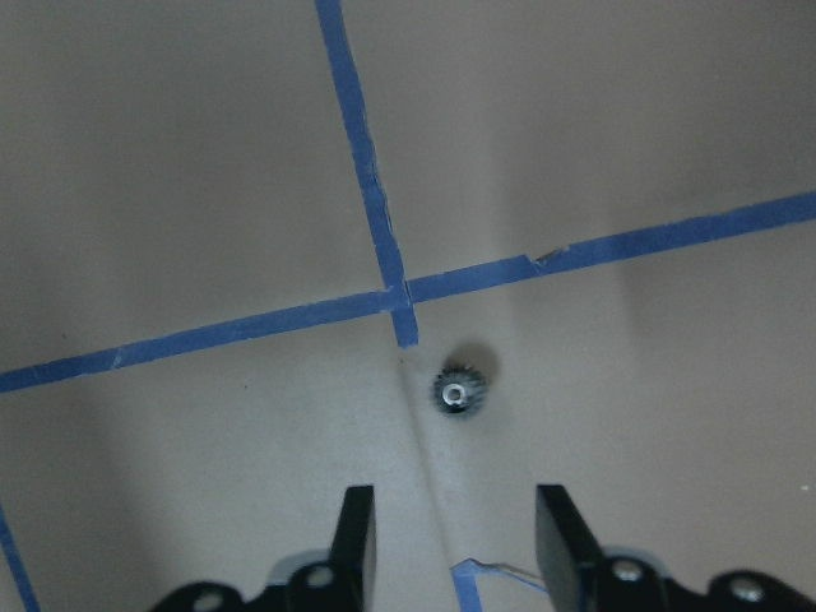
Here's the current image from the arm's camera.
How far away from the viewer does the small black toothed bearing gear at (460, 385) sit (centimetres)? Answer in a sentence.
Along the camera's viewing axis, the small black toothed bearing gear at (460, 385) is 24.9 cm out.
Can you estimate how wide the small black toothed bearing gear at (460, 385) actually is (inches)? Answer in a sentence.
In reality, the small black toothed bearing gear at (460, 385) is 0.9 in wide.
